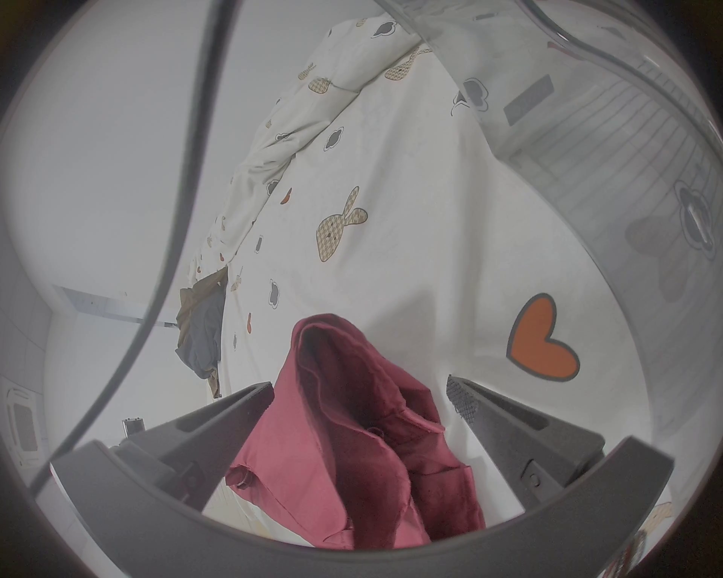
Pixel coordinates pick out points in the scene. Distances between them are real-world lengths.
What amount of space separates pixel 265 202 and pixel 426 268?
0.495m

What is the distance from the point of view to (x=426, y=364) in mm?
113

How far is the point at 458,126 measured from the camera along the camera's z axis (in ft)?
0.364

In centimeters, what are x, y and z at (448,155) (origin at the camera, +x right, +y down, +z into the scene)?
(6.3, -9.6, 11.6)

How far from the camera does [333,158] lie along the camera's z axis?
24.6 centimetres

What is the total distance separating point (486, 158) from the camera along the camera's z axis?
0.097 meters

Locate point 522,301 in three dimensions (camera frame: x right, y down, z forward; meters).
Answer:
(0.082, 0.006, 0.082)

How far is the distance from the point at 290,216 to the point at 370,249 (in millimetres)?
211

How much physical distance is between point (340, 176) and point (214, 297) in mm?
649

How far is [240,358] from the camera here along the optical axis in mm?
395

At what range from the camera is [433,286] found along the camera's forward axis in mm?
117

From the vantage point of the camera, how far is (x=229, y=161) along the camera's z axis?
2.368 feet

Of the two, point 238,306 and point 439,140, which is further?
point 238,306

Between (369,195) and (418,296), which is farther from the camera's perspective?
(369,195)

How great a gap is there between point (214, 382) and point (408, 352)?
834mm

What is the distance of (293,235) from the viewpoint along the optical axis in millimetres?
280

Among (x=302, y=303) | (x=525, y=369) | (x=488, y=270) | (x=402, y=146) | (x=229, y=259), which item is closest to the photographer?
(x=525, y=369)

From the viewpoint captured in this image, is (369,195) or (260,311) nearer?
(369,195)

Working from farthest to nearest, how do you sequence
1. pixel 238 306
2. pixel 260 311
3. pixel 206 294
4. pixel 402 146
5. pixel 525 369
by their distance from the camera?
pixel 206 294, pixel 238 306, pixel 260 311, pixel 402 146, pixel 525 369

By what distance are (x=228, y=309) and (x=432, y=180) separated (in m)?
0.636

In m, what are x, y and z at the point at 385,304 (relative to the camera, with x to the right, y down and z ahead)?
(0.018, 0.011, 0.143)

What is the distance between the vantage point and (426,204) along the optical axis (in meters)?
0.127

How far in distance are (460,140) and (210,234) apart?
116.4 centimetres
